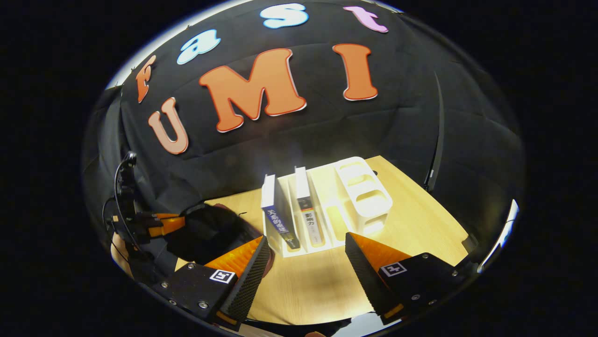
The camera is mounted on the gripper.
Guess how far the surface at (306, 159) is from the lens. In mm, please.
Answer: 690 mm
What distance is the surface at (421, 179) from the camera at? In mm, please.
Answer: 790 mm
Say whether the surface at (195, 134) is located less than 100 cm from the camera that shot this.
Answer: yep
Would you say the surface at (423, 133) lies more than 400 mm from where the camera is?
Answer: yep
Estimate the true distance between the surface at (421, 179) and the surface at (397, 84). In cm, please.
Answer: 73.4 cm
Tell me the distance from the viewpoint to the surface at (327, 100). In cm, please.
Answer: 50.3 cm
